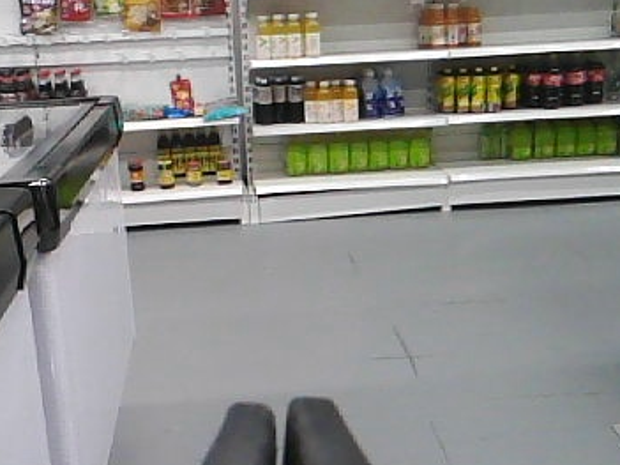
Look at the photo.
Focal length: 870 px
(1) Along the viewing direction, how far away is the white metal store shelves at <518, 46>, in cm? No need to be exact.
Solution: around 406 cm
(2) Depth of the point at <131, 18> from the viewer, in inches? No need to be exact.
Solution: around 159 in
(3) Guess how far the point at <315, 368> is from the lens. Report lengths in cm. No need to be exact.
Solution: around 248 cm
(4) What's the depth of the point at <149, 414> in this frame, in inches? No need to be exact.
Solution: around 88 in
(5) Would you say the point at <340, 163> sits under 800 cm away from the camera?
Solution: yep
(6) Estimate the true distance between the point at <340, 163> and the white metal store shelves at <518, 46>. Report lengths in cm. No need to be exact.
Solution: around 97 cm
